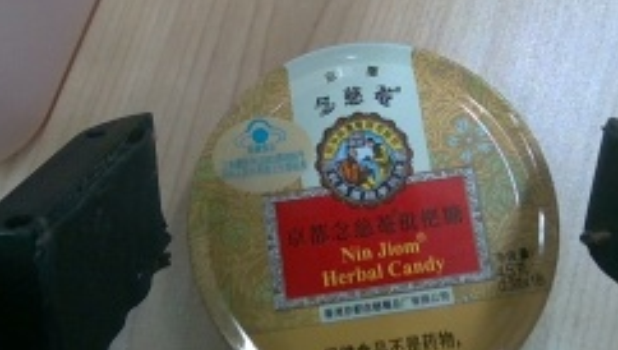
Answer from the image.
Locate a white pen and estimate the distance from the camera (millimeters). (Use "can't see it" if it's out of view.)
can't see it

